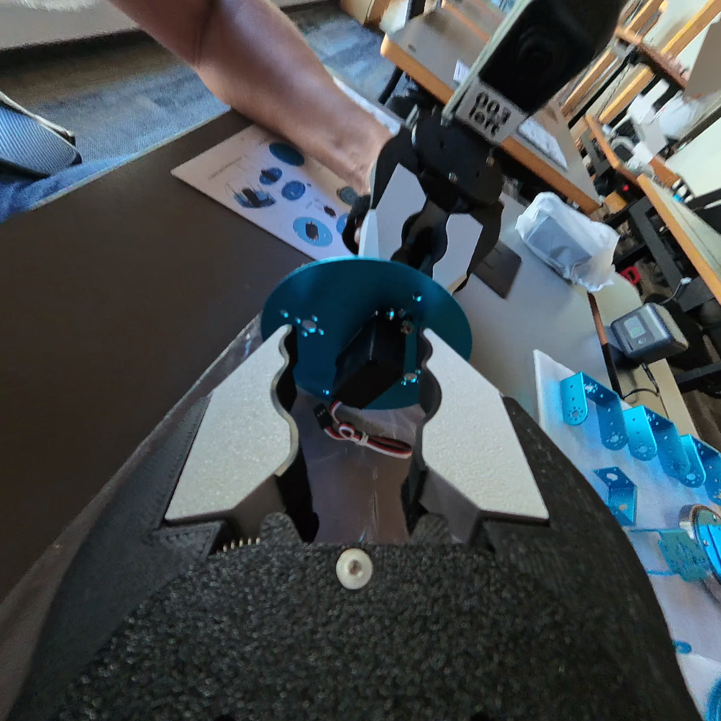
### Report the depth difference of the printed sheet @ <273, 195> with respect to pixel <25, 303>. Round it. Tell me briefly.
Roughly 0.13 m.

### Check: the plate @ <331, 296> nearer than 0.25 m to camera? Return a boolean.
True

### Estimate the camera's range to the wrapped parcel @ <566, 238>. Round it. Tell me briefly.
0.48 m.

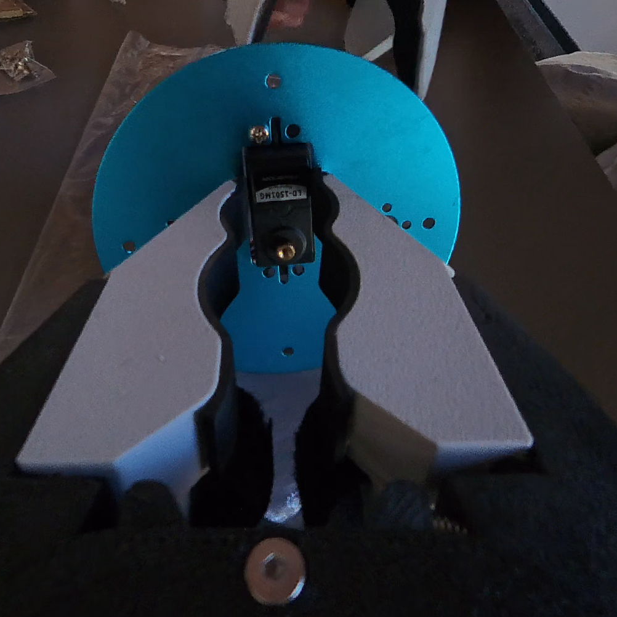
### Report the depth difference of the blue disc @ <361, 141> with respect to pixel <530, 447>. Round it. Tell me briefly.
Roughly 0.07 m.

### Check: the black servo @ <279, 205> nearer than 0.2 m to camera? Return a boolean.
True

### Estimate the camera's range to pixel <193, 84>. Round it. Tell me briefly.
0.13 m.

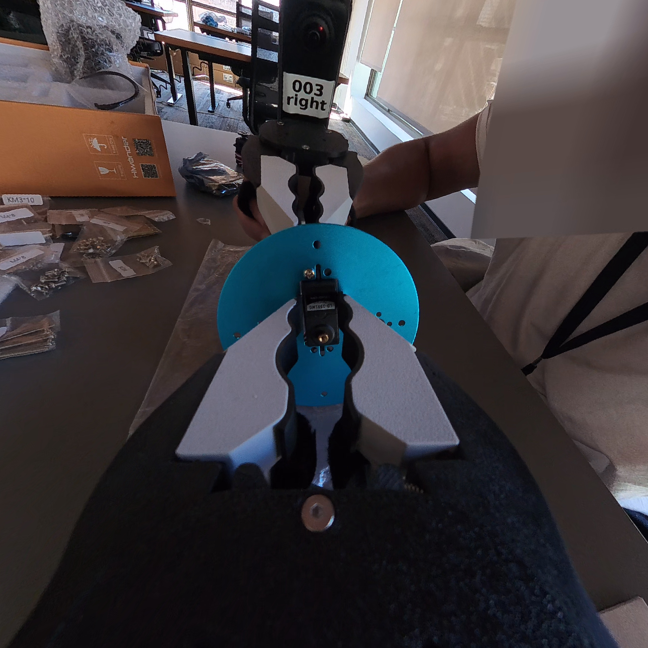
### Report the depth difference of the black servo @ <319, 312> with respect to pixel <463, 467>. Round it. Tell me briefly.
Roughly 0.08 m.

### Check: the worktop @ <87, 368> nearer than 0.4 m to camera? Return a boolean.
True

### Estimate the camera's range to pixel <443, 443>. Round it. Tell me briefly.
0.07 m.

